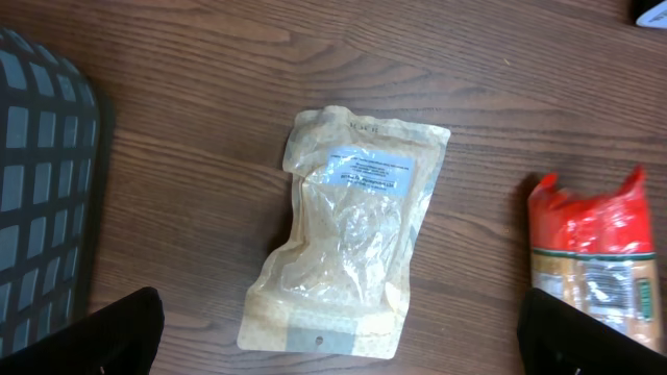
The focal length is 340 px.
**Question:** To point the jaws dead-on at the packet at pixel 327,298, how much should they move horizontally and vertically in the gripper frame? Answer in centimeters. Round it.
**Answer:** Left 1 cm; down 14 cm.

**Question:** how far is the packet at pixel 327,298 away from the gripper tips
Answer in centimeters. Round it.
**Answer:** 21 cm.

